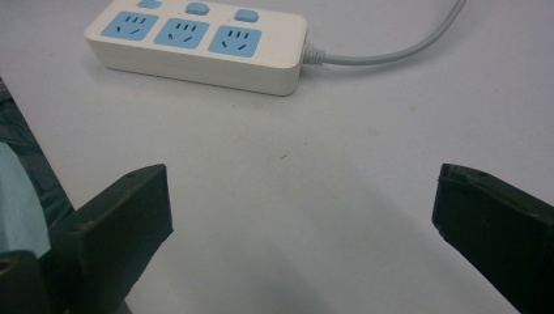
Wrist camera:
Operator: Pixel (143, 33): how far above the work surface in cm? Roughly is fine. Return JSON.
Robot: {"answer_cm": 3}
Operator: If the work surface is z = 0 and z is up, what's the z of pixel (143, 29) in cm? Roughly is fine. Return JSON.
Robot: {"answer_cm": 3}
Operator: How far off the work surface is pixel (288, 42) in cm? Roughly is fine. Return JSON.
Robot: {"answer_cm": 3}
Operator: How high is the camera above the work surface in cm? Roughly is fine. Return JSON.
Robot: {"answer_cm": 16}
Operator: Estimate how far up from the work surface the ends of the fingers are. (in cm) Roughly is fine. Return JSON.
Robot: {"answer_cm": 6}
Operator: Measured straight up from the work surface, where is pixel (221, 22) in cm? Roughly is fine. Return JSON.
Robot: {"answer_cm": 3}
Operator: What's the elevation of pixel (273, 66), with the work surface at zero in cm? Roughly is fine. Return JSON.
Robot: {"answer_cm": 3}
